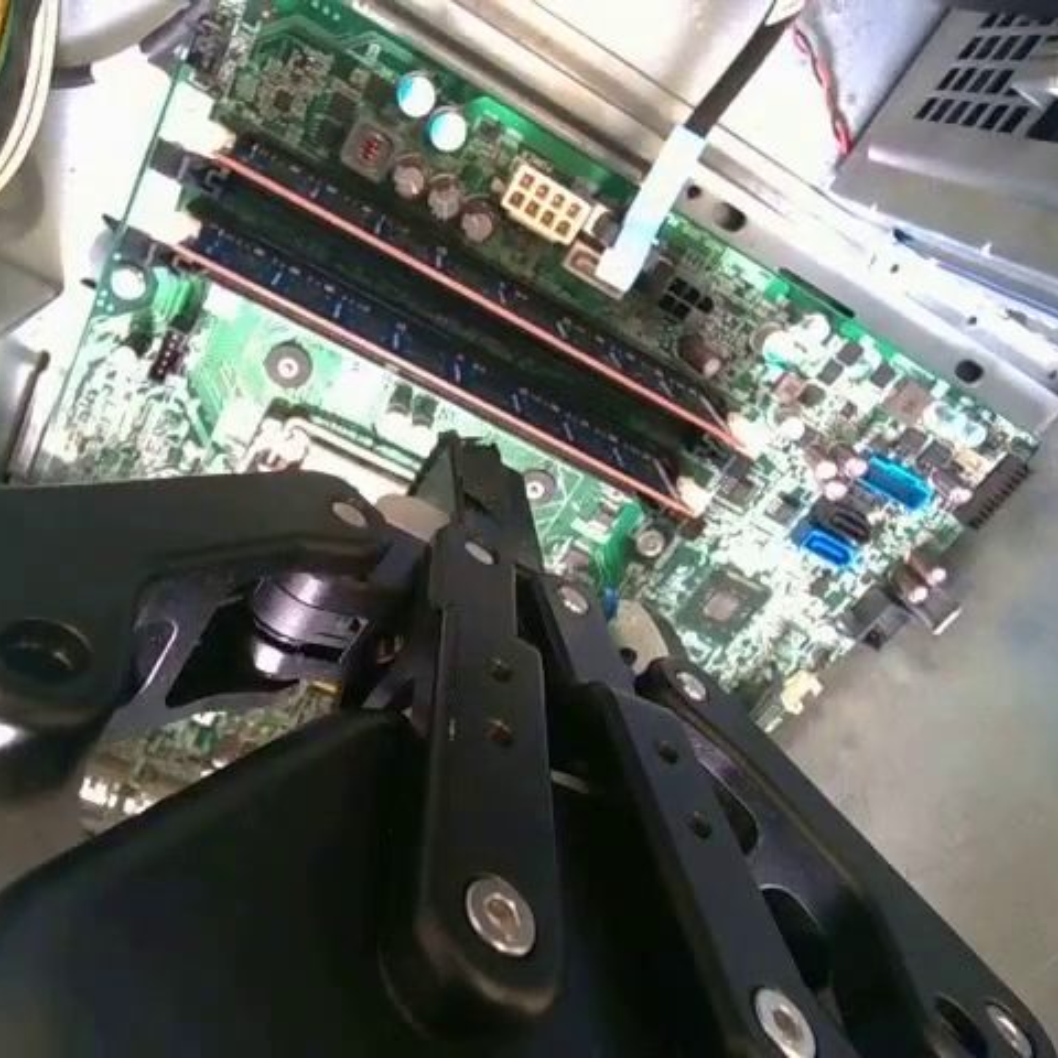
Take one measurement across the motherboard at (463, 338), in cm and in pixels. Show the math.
True span ≈ 24.3 cm
Opposite edges: (125, 218), (979, 521)
Apparent span = √((979 - 125)² + (521 - 218)²) = 906 px
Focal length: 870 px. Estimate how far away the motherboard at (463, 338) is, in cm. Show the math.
Distance = focal length × true span / apparent span = 870 × 24.3 / 906 = 23.3 cm
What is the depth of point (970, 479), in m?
0.25
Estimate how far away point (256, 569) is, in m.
0.10
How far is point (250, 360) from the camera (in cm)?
22.6
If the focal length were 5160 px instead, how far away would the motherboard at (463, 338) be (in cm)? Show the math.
Distance = focal length × true span / apparent span = 5160 × 24.3 / 906 = 138.4 cm
